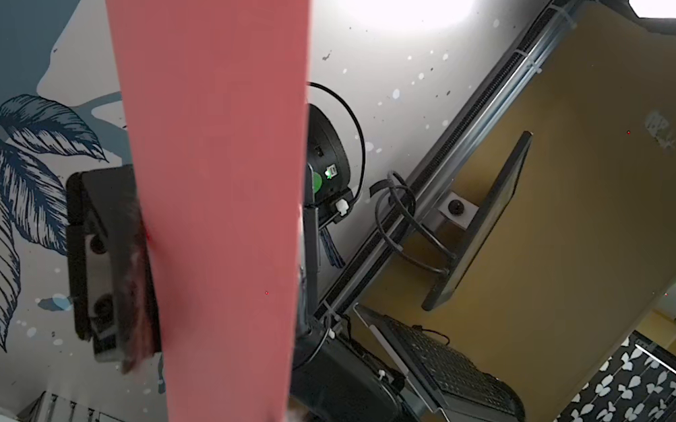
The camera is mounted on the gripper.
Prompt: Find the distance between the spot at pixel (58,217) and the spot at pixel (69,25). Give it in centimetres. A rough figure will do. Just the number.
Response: 23

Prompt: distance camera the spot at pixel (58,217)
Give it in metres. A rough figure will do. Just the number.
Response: 0.55

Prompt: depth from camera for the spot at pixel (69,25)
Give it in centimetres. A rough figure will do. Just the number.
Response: 48

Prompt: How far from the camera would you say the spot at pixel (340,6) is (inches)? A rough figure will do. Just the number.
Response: 23

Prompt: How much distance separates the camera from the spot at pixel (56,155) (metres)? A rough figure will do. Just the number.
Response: 0.53

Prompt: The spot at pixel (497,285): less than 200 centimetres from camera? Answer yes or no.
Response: Yes

